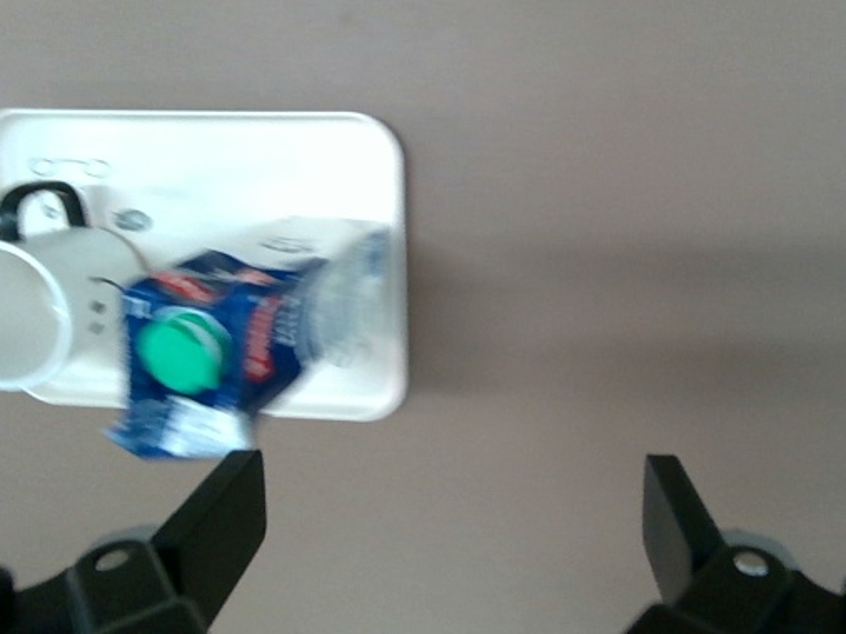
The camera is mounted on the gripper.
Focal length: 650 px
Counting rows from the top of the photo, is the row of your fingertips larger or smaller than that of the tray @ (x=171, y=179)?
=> Larger
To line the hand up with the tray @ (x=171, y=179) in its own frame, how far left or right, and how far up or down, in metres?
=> Left 0.223 metres, up 0.066 metres
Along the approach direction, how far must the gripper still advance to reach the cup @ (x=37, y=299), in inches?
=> 11.3 inches
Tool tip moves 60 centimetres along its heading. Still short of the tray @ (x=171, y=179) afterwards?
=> No
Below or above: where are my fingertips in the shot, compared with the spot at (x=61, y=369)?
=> Below
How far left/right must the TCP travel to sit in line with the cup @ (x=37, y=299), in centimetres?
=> Left 31.3 centimetres
